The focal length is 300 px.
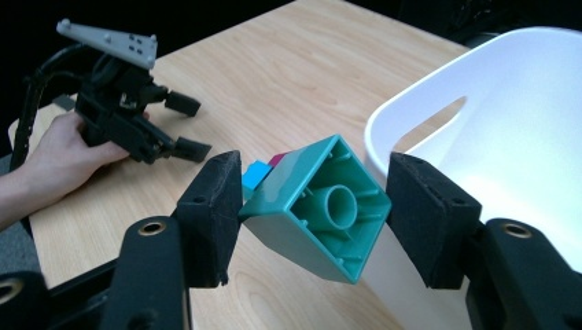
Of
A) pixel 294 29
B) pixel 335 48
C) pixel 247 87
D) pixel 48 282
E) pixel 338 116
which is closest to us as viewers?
pixel 48 282

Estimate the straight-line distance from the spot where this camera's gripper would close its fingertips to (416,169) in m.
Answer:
0.037

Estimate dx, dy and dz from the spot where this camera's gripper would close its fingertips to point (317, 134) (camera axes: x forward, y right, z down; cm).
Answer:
(24.8, 2.4, -4.3)

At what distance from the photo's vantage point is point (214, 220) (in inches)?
2.87

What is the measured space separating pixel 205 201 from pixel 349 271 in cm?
4.5

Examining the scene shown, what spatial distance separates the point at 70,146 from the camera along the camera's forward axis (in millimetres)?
297

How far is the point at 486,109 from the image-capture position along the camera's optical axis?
240mm

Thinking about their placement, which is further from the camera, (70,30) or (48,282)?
(48,282)

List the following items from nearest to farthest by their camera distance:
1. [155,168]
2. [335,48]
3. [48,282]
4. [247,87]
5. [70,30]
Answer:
[70,30]
[48,282]
[155,168]
[247,87]
[335,48]

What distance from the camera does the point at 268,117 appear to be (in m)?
0.388

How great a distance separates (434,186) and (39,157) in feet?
1.175

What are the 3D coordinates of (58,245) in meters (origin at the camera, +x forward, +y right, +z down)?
(0.290, -0.228, 0.079)

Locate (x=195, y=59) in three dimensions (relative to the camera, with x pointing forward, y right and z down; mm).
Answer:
(496, -158, -175)

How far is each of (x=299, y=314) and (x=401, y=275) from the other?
101 millimetres

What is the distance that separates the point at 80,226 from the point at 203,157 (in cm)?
14.1

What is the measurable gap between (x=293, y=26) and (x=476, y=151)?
0.401 meters

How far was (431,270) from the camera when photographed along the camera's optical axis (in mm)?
77

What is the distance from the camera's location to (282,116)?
0.387 meters

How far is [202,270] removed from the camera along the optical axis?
76 mm

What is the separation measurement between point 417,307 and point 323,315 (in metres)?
0.084

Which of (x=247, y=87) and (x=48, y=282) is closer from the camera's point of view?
(x=48, y=282)

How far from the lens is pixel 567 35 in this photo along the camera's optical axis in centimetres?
19.1

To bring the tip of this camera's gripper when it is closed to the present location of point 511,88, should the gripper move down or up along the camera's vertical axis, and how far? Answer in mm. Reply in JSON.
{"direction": "up", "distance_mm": 64}

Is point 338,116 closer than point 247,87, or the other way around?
point 338,116

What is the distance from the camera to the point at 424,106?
187 mm

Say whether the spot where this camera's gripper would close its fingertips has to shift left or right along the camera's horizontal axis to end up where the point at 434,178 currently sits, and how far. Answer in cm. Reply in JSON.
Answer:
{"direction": "right", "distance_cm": 3.2}

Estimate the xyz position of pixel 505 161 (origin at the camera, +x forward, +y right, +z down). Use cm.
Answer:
(25.9, 18.8, -0.3)
